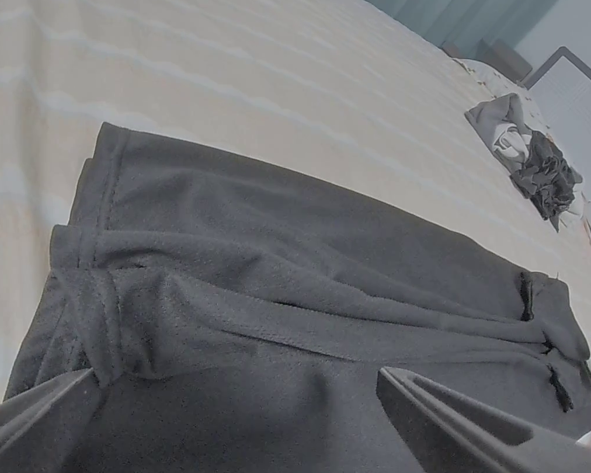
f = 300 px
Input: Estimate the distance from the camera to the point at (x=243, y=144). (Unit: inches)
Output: 8.0 inches.
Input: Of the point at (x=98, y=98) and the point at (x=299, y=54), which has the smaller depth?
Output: It's the point at (x=98, y=98).
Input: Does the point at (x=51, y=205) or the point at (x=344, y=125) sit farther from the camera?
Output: That's the point at (x=344, y=125).
